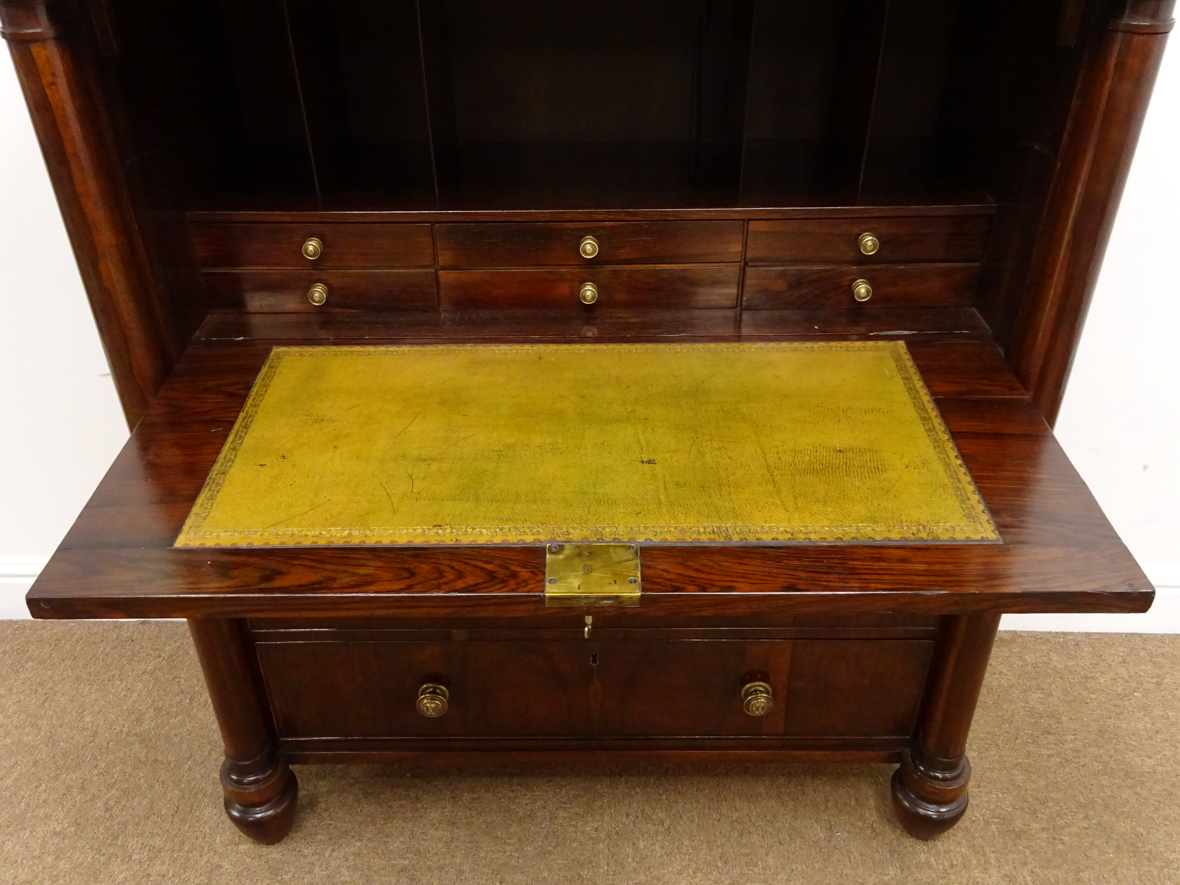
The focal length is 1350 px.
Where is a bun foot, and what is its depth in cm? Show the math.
Location: (930, 793)
Opposite edges: (918, 838), (938, 759)
Apparent size = sqrt((938 - 918)^2 + (838 - 759)^2) = 81 px
True size ≈ 9.1 cm
Depth = focal length * true size / apparent size = 1350 * 9.1 / 81 = 151.7 cm
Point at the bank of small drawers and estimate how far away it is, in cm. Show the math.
Location: (593, 262)
Opposite edges: (203, 268), (982, 256)
Apparent size = sqrt((982 - 203)^2 + (268 - 256)^2) = 779 px
True size ≈ 84.8 cm
Depth = focal length * true size / apparent size = 1350 * 84.8 / 779 = 147.0 cm
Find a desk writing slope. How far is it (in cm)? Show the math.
Location: (589, 449)
Opposite edges: (217, 460), (955, 449)
Apparent size = sqrt((955 - 217)^2 + (460 - 449)^2) = 738 px
True size ≈ 70.5 cm
Depth = focal length * true size / apparent size = 1350 * 70.5 / 738 = 129.0 cm
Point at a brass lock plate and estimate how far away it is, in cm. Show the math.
Location: (591, 575)
Opposite edges: (545, 576), (639, 573)
Apparent size = sqrt((639 - 545)^2 + (576 - 573)^2) = 94 px
True size ≈ 8.0 cm
Depth = focal length * true size / apparent size = 1350 * 8.0 / 94 = 114.9 cm
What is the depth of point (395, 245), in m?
1.456
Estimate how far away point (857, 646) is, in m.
1.404
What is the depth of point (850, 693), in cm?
144.3
